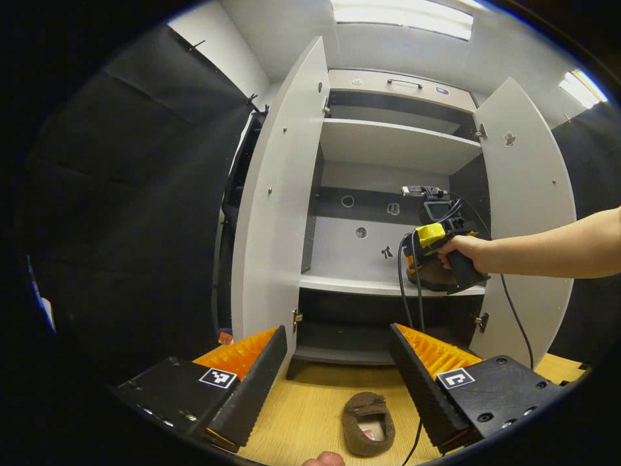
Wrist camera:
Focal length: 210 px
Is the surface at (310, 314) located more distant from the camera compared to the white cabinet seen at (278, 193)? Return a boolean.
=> true
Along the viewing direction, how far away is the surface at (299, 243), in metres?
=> approximately 0.408 m
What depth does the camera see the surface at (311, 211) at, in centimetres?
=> approximately 57.6 cm
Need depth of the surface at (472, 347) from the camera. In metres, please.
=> approximately 0.333 m
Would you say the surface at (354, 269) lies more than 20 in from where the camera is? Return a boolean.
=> true
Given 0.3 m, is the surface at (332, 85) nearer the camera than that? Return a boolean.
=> false
